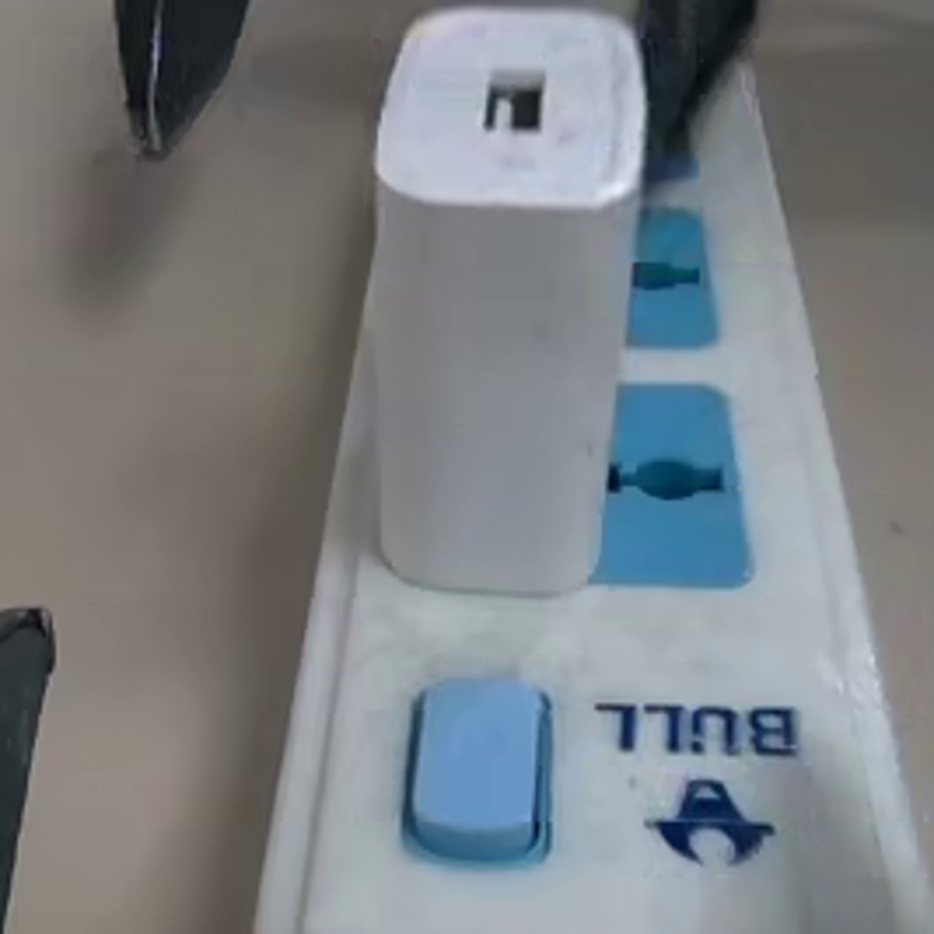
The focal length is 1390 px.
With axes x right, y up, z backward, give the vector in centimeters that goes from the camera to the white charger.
(1.3, 3.9, -12.3)
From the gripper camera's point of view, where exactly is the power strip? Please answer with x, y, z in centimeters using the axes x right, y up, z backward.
(2.8, -3.1, -11.4)
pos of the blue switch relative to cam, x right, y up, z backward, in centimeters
(1.0, -2.2, -11.8)
